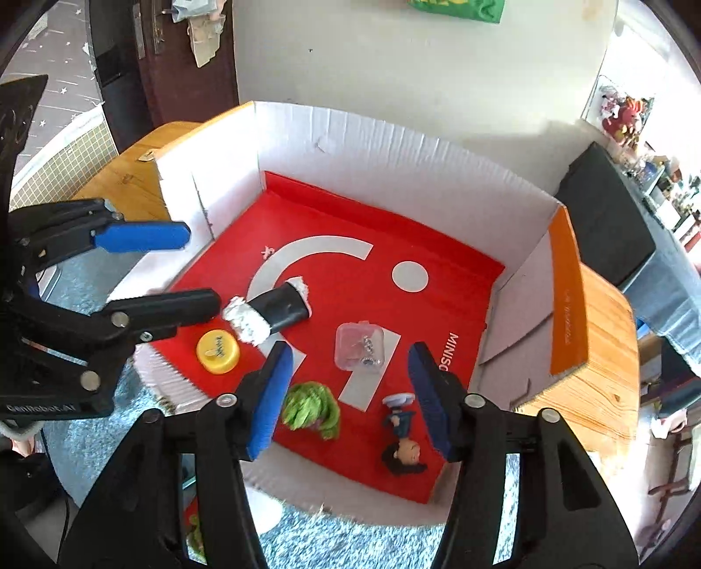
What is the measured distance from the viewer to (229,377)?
0.557 ft

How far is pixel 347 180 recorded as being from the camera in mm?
227

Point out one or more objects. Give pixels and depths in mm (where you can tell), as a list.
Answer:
- green tuft (312, 409): 143 mm
- yellow cap (217, 351): 168 mm
- red floor (438, 244): 230 mm
- dark-haired figurine (401, 440): 147 mm
- clear plastic case (359, 345)
- wooden table (600, 350)

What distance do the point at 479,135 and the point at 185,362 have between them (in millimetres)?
1129

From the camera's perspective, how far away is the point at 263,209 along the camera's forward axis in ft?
0.866

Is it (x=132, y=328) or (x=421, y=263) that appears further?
(x=421, y=263)

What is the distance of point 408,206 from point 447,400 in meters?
0.177

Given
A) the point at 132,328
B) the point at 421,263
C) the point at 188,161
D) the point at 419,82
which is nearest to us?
the point at 132,328

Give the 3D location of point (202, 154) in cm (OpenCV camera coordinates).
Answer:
(-11.4, -10.3, 17.6)

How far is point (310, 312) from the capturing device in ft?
0.673

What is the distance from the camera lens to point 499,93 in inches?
26.53

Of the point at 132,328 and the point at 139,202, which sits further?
the point at 139,202

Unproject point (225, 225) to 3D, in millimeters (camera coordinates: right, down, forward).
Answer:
(-118, -59, 244)

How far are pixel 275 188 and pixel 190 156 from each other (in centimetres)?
10.9

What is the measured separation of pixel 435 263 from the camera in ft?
0.776

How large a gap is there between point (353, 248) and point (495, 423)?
0.650 feet

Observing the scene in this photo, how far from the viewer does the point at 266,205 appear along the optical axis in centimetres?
26.6

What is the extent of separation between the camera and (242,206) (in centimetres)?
25.5
